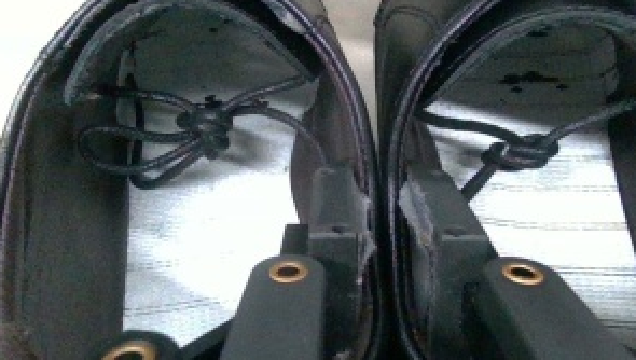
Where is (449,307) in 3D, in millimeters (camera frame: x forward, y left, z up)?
(78, -22, -21)

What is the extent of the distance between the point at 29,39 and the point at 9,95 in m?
0.042

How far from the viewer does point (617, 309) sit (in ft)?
0.576

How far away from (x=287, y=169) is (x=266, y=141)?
1.8 cm

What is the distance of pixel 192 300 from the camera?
0.201 metres

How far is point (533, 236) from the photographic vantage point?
0.184 metres

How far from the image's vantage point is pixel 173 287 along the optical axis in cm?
20.3

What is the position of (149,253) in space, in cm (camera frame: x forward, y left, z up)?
(20.8, 7.4, -3.2)

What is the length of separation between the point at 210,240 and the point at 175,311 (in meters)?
0.033

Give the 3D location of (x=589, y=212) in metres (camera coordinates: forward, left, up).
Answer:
(0.189, -0.112, -0.013)

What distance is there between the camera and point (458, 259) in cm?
7.5

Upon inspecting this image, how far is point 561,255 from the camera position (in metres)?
0.181

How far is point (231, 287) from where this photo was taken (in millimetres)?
201

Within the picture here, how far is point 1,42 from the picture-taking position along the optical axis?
0.296 meters

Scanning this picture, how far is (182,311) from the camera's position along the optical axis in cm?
20.0
